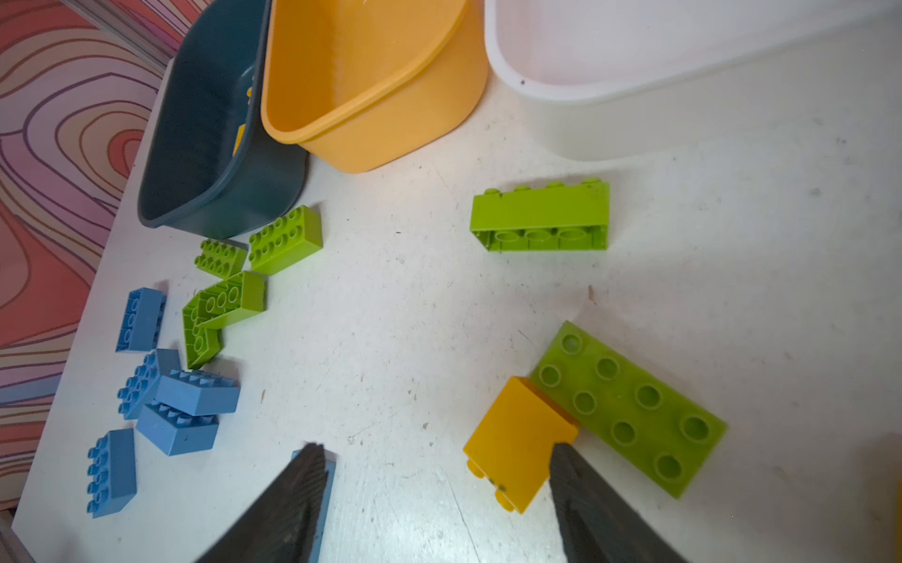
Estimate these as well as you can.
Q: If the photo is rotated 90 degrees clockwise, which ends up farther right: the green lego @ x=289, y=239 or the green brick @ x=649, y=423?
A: The green lego.
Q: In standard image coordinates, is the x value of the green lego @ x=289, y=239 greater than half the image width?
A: No.
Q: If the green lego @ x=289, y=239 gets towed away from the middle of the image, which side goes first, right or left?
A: Left.
